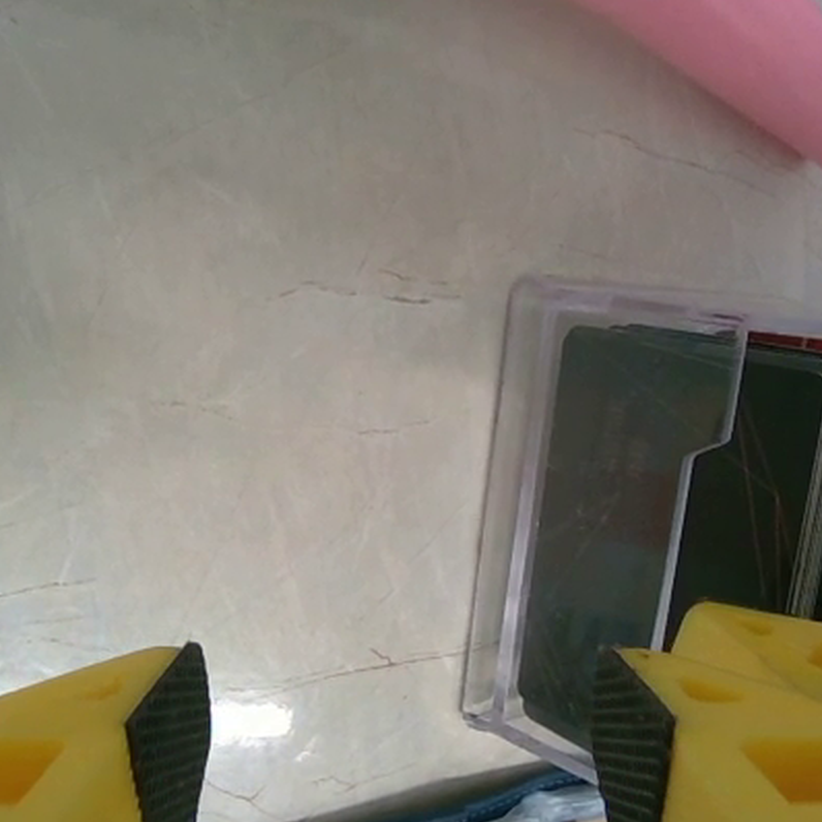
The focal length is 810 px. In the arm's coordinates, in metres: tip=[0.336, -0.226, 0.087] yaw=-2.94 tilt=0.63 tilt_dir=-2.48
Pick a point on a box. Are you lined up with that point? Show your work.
Box: at (643, 453)
Where the gripper would land if lowered vertically: (198, 519)
Offset right in the image ≈ 0.081 m
Offset up in the image ≈ 0.007 m
Image right, in the arm's axes = (cos(yaw), sin(yaw)) = (cos(-2.94), sin(-2.94)) = (-0.980, -0.200)
Image up, in the arm's axes = (-sin(yaw), cos(yaw)) = (0.200, -0.980)
Move = offset right × image right + offset up × image up = 0.081 × (-0.980, -0.200) + 0.007 × (0.200, -0.980) = (-0.078, -0.023) m
New position = tip + move = (0.336, -0.226) + (-0.078, -0.023) = (0.258, -0.249) m
Length of the move = √((-0.078)² + (-0.023)²) = 0.081 m
Lined up (within 0.02 m)? 0.081 ≥ 0.02, so no
